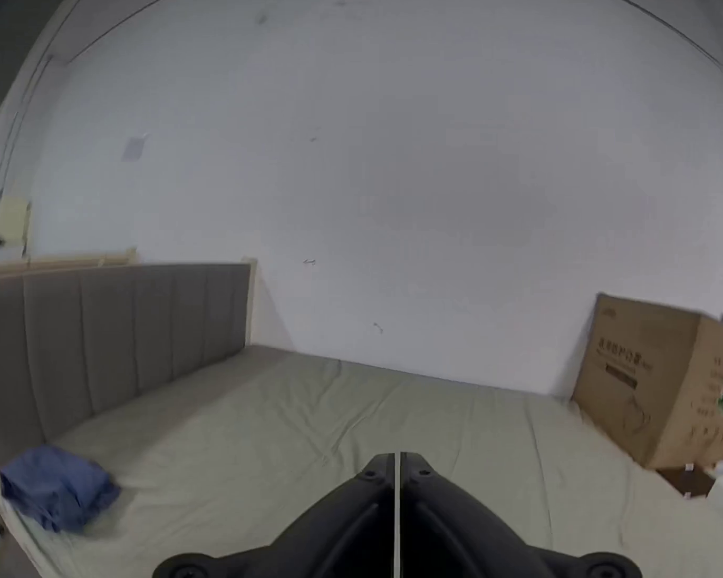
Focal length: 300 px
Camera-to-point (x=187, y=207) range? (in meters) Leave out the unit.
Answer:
1.36
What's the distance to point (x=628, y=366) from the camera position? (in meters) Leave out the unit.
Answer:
0.73
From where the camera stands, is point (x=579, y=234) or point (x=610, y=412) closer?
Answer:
point (x=610, y=412)
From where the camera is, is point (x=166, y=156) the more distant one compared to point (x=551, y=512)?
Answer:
Yes.
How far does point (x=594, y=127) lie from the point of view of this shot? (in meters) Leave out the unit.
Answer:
1.00
